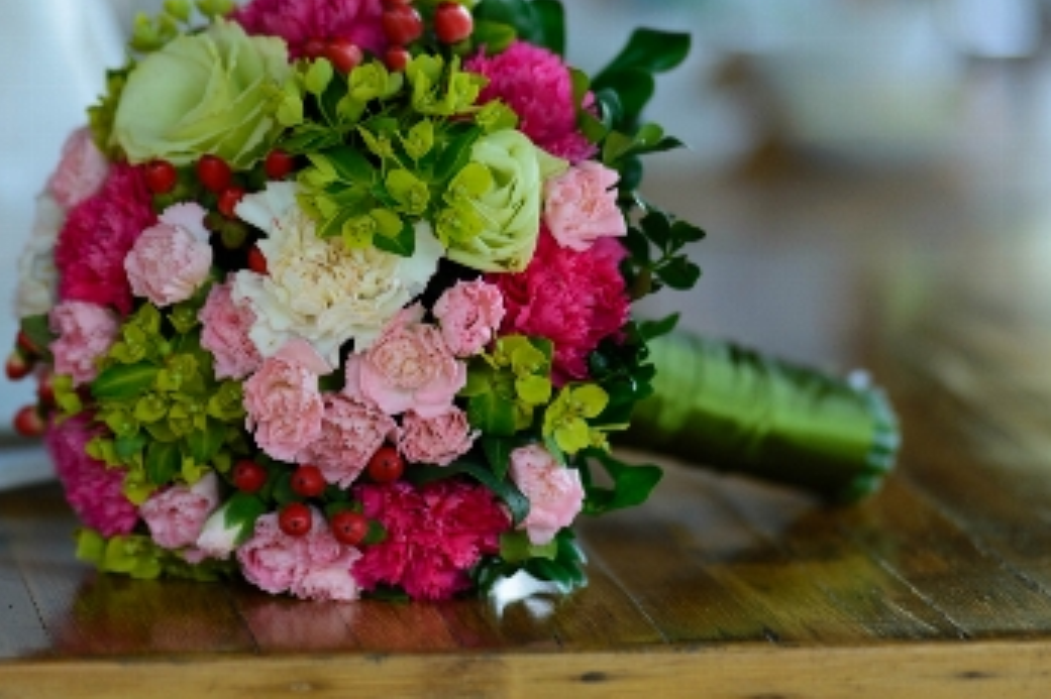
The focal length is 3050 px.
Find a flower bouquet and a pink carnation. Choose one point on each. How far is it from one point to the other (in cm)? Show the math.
Flower bouquet: at (380, 298), depth ~ 97.1 cm
Pink carnation: at (428, 537), depth ~ 100.9 cm
Offset across the image ~ 8.1 cm
Depth offset = 100.9 - 97.1 = 3.8 cm
Straight-line distance = sqrt(offset across the image**2 + depth offset**2) = sqrt(8.1**2 + 3.8**2) = 8.9 cm
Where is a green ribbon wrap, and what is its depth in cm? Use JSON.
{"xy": [764, 419], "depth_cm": 114.2}
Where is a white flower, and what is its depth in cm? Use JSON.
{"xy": [322, 279], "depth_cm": 97.4}
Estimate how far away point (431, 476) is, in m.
1.003
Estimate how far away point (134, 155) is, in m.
1.019
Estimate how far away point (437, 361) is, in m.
0.978
